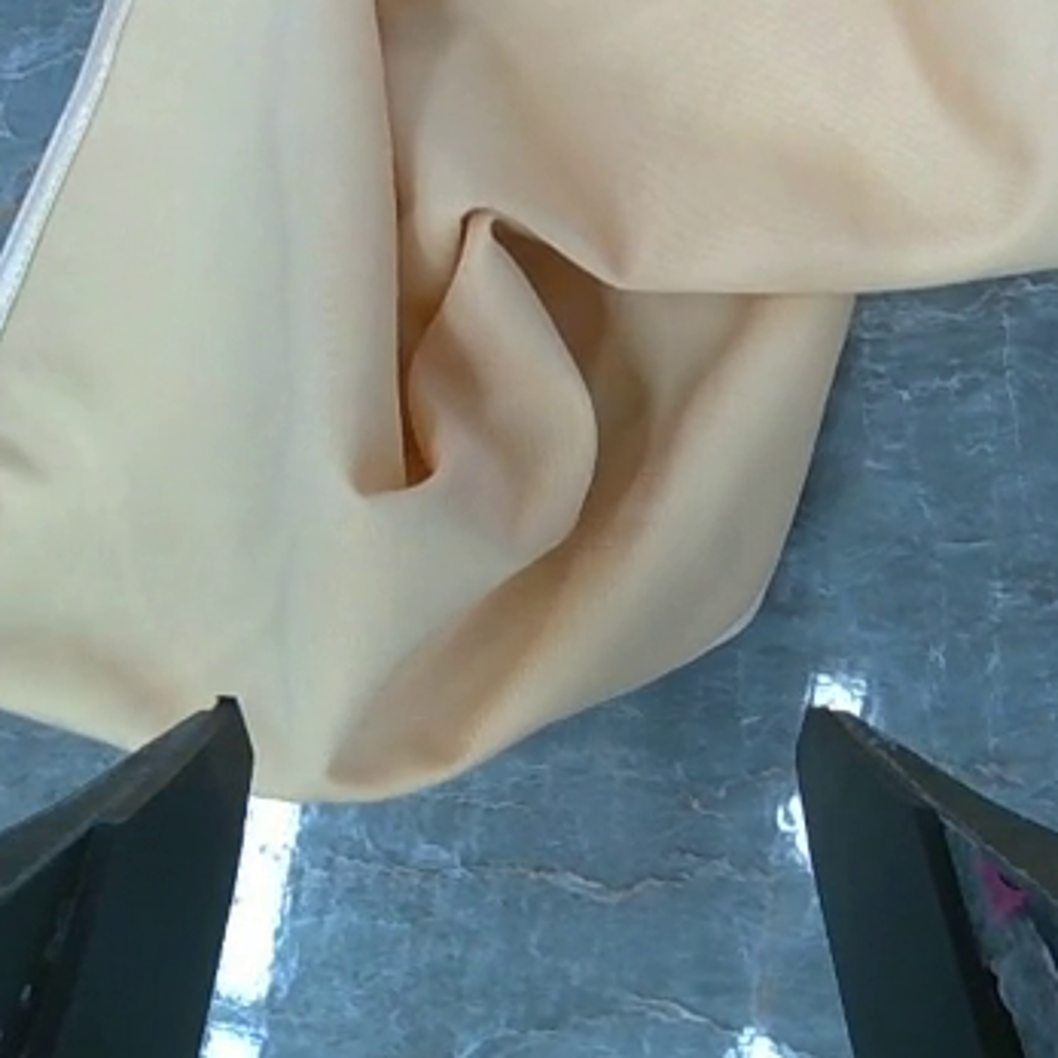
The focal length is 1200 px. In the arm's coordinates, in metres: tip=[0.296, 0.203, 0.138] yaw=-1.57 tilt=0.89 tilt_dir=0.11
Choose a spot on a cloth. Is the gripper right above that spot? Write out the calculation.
Cloth: at (382, 388)
Going straight down, the gripper lands at: (588, 685)
Offset right in the picture ≈ -0.038 m
Offset up in the picture ≈ 0.058 m
Picture right, in the arm's axes = (cos(yaw), sin(yaw)) = (cos(-1.57), sin(-1.57)) = (0.001, -1.000)
Picture up, in the arm's axes = (-sin(yaw), cos(yaw)) = (1.000, 0.001)
Move = offset right × picture right + offset up × picture up = -0.038 × (0.001, -1.000) + 0.058 × (1.000, 0.001) = (0.058, 0.038) m
Target = tip + move = (0.296, 0.203) + (0.058, 0.038) = (0.354, 0.241) m
Length of the move = √(0.058² + 0.038²) = 0.069 m
Lined up (within 0.02 m)? 0.069 ≥ 0.02, so no
